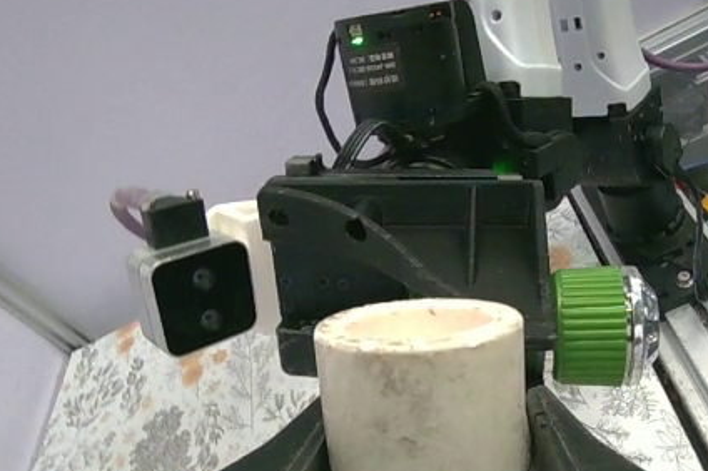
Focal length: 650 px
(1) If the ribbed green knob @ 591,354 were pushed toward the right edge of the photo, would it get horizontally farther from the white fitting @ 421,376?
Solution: Yes.
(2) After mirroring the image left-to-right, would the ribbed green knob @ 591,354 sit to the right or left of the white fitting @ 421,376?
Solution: Left.
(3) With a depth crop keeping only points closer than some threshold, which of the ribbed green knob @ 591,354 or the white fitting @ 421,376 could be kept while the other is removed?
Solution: The white fitting.
